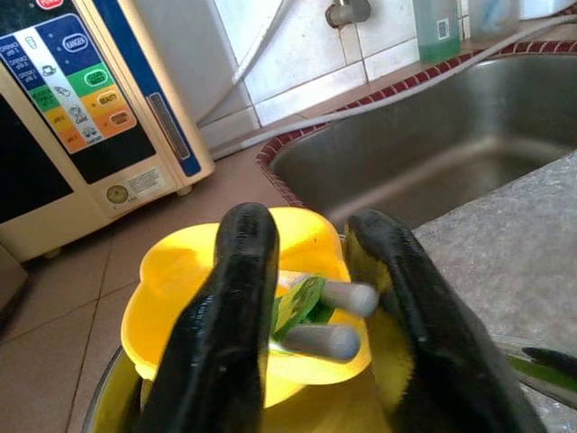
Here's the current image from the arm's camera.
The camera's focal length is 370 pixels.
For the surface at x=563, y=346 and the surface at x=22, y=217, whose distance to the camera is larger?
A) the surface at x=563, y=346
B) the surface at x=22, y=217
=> B)
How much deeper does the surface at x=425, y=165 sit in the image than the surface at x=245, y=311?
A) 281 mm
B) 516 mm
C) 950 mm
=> B)
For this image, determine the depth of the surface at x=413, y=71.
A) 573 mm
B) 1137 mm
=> A)
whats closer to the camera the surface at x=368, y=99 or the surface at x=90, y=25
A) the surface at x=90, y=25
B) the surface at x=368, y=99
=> A)
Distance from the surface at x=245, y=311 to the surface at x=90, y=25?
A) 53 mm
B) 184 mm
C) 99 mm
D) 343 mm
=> D)
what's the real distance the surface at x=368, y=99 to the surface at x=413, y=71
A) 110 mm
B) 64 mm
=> A)
